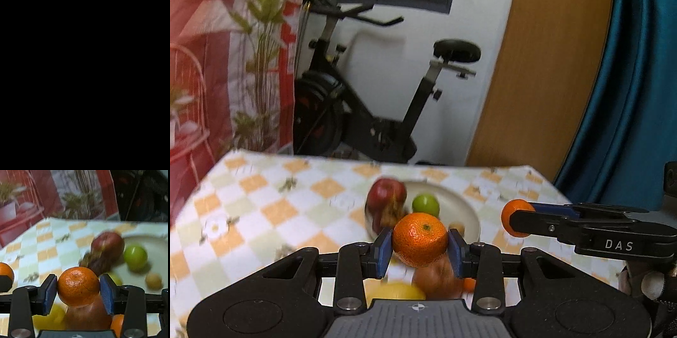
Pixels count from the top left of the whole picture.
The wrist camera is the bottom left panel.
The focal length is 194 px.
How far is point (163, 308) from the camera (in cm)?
7.7
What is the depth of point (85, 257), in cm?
31.7
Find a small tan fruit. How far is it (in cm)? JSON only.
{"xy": [154, 281], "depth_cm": 26.5}
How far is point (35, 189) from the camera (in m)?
0.961
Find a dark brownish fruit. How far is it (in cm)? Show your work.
Position in the image: (96, 261)
Edges: (84, 255), (109, 270)
Span in pixels = √((109 − 84)² + (270 − 255)²) = 29 px
Physical span ≈ 4.8 cm
Distance = focal length × physical span ÷ span in pixels = 194 × 4.8 ÷ 29 = 32.1 cm
